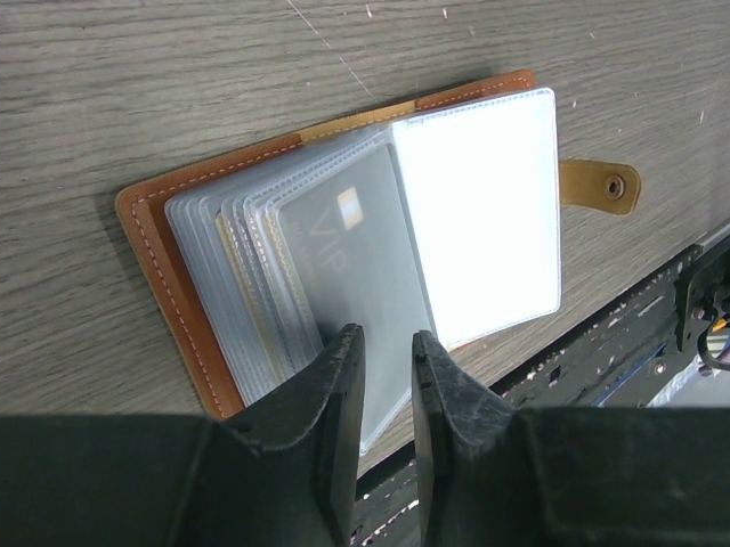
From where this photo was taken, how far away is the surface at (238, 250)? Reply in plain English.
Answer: Estimated at 0.124 metres.
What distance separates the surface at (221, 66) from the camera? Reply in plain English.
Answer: The depth is 0.139 metres.
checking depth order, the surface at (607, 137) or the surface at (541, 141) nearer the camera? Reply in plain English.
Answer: The nearer one is the surface at (541, 141).
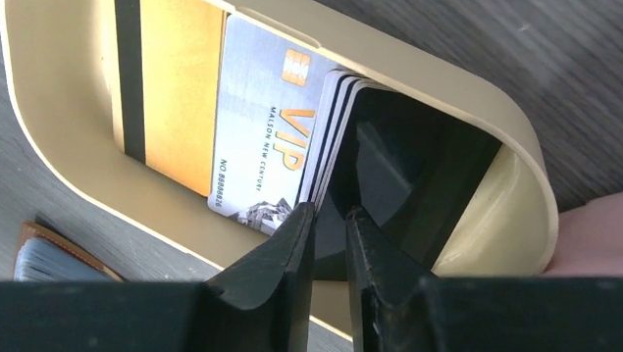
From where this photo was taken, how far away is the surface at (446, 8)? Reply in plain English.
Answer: Estimated at 0.132 metres.
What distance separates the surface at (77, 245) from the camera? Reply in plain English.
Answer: The depth is 0.281 metres.
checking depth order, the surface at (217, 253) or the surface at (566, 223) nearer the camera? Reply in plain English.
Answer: The nearer one is the surface at (566, 223).
